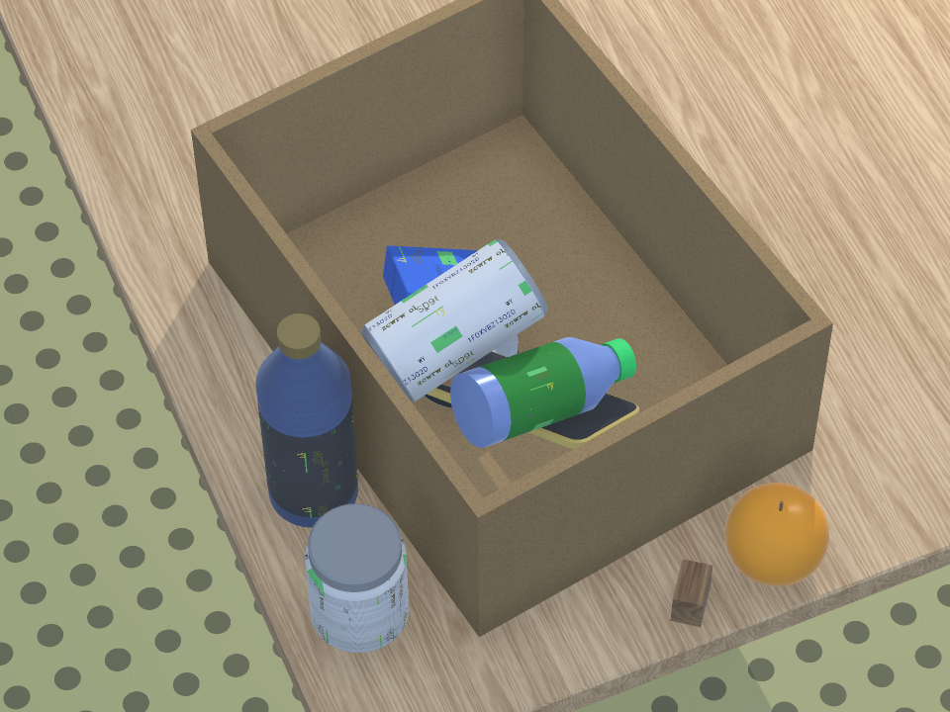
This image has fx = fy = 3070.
In this picture, how far from the camera is the can @ (455, 319)? approx. 218cm
In this picture, how far from the camera is the bottle @ (307, 424)? approx. 218cm
In this picture, how far from the camera is the block @ (691, 592)? approx. 223cm
In this picture, how far from the camera is the spot at (843, 311)? approx. 240cm
In this picture, how far from the camera is the spot at (187, 468)? approx. 322cm
In this picture, how far from the camera is the spot at (737, 347)? approx. 234cm
Am I right that the spot at (681, 82) is closer to the camera than the spot at (826, 619), or not? yes
